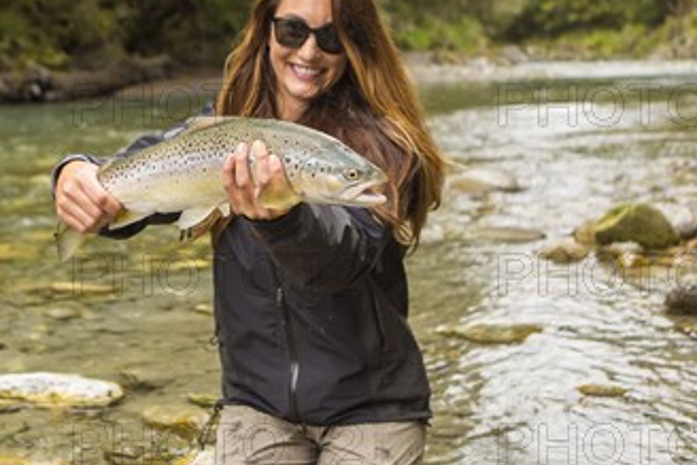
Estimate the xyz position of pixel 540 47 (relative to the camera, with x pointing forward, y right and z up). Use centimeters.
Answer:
(7427, 1458, 1408)

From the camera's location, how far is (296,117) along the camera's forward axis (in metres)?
3.55

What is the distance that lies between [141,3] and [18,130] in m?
13.4

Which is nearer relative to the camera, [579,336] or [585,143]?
[579,336]

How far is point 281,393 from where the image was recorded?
328cm

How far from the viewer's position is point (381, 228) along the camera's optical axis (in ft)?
10.3

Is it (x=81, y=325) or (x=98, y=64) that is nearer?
(x=81, y=325)

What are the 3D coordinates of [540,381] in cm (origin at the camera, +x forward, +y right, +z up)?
(568, 108, -84)

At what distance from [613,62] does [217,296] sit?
5776 centimetres

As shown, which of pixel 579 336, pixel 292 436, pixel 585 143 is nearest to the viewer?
pixel 292 436

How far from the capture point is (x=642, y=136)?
58.8ft

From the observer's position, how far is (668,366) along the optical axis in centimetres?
581

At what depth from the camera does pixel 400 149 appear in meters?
3.43

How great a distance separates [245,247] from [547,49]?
72.8 meters

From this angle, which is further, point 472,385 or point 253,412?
point 472,385

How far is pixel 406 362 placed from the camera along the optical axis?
3.38 metres

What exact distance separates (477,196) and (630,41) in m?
64.1

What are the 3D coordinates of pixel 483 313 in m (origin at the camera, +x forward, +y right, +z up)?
(7.00, 0.94, -0.56)

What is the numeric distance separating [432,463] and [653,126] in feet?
54.0

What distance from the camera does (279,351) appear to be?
10.8 ft

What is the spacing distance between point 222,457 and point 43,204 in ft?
27.6

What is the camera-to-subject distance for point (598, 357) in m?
6.01

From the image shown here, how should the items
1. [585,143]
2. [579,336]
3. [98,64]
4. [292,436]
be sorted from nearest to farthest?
[292,436] → [579,336] → [585,143] → [98,64]
